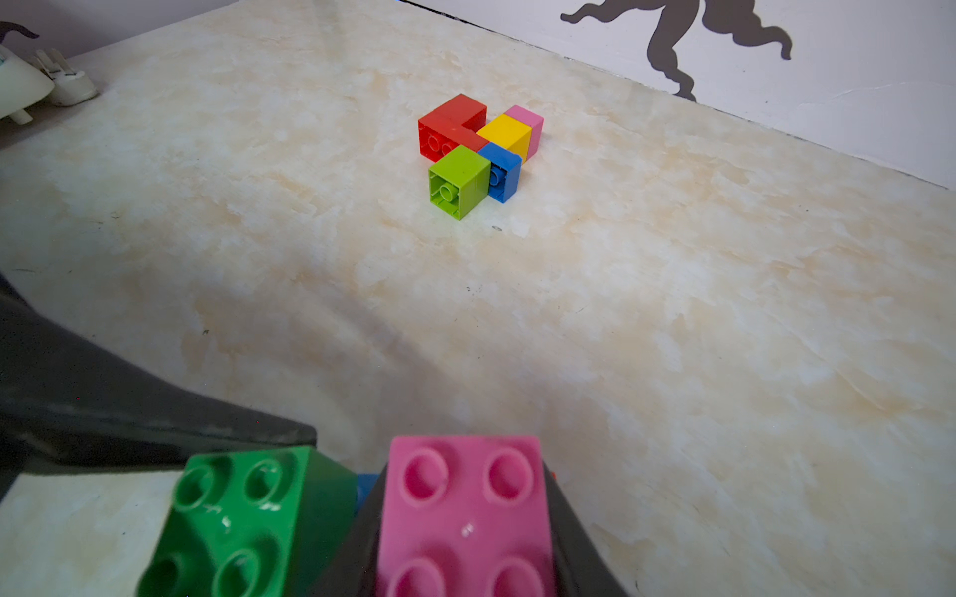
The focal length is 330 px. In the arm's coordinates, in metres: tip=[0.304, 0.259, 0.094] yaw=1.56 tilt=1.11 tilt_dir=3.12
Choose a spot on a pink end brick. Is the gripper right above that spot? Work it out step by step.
Pink end brick: at (466, 527)
Going straight down, the gripper lands at: (468, 478)
Error right in the image ≈ -0.001 m
Error up in the image ≈ -0.013 m
Image right, in the arm's axes = (cos(yaw), sin(yaw)) = (cos(1.56), sin(1.56)) = (0.011, 1.000)
Image up, in the arm's axes = (-sin(yaw), cos(yaw)) = (-1.000, 0.011)
Move = error right · image right + error up · image up = -0.001 · (0.011, 1.000) + (-0.013) · (-1.000, 0.011) = (0.013, -0.001) m
Goal = tip + move = (0.304, 0.259) + (0.013, -0.001) = (0.317, 0.258) m
Length of the move = √(0.013² + (-0.001)²) = 0.013 m
Lined up (within 0.02 m)? 0.013 < 0.02, so yes
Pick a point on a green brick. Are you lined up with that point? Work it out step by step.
Green brick: at (459, 175)
Going straight down, the gripper lands at: (468, 478)
Error right in the image ≈ -0.005 m
Error up in the image ≈ 0.195 m
Image right, in the arm's axes = (cos(yaw), sin(yaw)) = (cos(1.56), sin(1.56)) = (0.011, 1.000)
Image up, in the arm's axes = (-sin(yaw), cos(yaw)) = (-1.000, 0.011)
Move = error right · image right + error up · image up = -0.005 · (0.011, 1.000) + 0.195 · (-1.000, 0.011) = (-0.195, -0.003) m
Goal = tip + move = (0.304, 0.259) + (-0.195, -0.003) = (0.109, 0.256) m
Length of the move = √((-0.195)² + (-0.003)²) = 0.195 m
Lined up (within 0.02 m)? 0.195 ≥ 0.02, so no
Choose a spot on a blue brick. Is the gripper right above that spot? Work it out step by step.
Blue brick: at (506, 162)
Going straight down, the gripper lands at: (468, 478)
Error right in the image ≈ 0.031 m
Error up in the image ≈ 0.211 m
Image right, in the arm's axes = (cos(yaw), sin(yaw)) = (cos(1.56), sin(1.56)) = (0.011, 1.000)
Image up, in the arm's axes = (-sin(yaw), cos(yaw)) = (-1.000, 0.011)
Move = error right · image right + error up · image up = 0.031 · (0.011, 1.000) + 0.211 · (-1.000, 0.011) = (-0.211, 0.033) m
Goal = tip + move = (0.304, 0.259) + (-0.211, 0.033) = (0.093, 0.292) m
Length of the move = √((-0.211)² + 0.033²) = 0.214 m
Lined up (within 0.02 m)? 0.214 ≥ 0.02, so no
